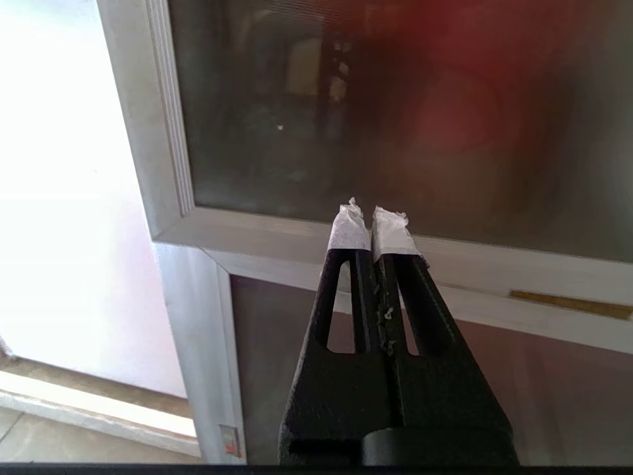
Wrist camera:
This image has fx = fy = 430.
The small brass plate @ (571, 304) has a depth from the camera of 303 mm.
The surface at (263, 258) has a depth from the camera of 337 mm.
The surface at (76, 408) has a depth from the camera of 1072 mm.
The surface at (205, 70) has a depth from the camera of 284 mm.
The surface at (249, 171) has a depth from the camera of 325 mm.
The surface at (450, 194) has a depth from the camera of 302 mm.
